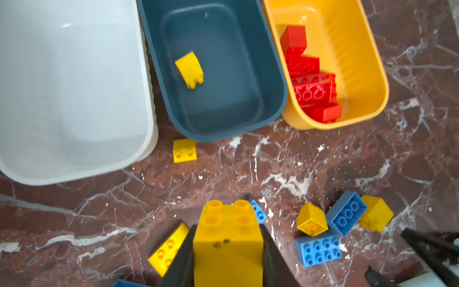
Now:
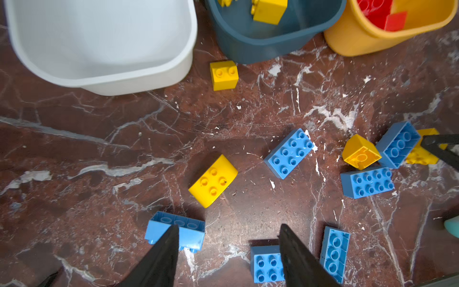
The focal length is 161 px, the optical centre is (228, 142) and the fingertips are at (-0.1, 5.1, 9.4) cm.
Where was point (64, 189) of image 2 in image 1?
[30, 259]
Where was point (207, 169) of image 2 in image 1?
[165, 241]
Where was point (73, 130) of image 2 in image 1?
[45, 203]
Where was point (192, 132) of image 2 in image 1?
[155, 202]
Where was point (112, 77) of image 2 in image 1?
[81, 174]
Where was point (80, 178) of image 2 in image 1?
[47, 248]
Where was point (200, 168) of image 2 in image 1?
[161, 236]
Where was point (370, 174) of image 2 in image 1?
[320, 243]
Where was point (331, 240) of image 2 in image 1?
out of view
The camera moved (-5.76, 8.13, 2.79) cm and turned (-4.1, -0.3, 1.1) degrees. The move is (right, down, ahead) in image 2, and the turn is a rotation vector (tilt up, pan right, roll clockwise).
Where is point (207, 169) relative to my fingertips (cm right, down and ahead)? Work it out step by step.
Same point in image 1: (165, 241)
Lens distortion: small, but non-square pixels can throw off triangulation
Depth: about 20.6 cm
Right of the camera: about -2.7 cm
Down from the camera: about 3.2 cm
From the fingertips = (right, down, depth) - fingertips = (-2.7, 3.2, 20.6) - (-0.1, 5.1, 9.4) = (-2.6, -1.9, 11.2) cm
If I closed now, would that point be between the fingertips? no
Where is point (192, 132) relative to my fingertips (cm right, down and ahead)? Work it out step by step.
Same point in image 1: (155, 202)
Lens distortion: small, but non-square pixels can throw off triangulation
Depth: about 22.1 cm
Right of the camera = (x - centre x) * depth / focal length = (192 - 228) * 22.1 / 161 = -4.9 cm
Down from the camera = (y - centre y) * depth / focal length = (132 - 142) * 22.1 / 161 = -1.4 cm
From the fingertips = (right, down, depth) - fingertips = (-4.9, -1.4, 22.1) - (-0.1, 5.1, 9.4) = (-4.8, -6.5, 12.7) cm
If I closed now, would that point be between the fingertips? no
